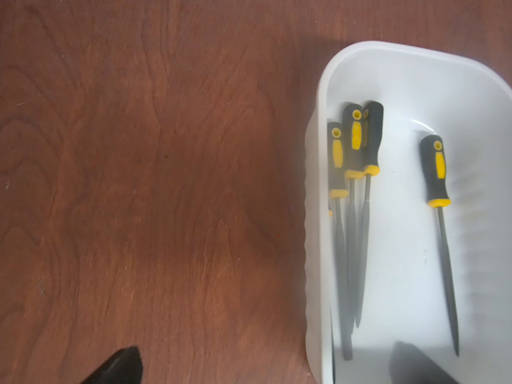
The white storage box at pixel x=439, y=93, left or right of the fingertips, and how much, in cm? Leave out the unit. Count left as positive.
-16
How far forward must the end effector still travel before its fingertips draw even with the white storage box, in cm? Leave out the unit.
20
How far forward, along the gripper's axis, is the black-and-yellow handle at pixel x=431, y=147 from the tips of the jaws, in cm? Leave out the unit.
18
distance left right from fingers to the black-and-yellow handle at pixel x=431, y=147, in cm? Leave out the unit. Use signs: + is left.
-15
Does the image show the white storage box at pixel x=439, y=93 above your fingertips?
yes
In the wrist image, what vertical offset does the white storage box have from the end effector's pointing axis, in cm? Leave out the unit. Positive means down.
-6
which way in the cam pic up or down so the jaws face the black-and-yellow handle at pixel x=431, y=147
up
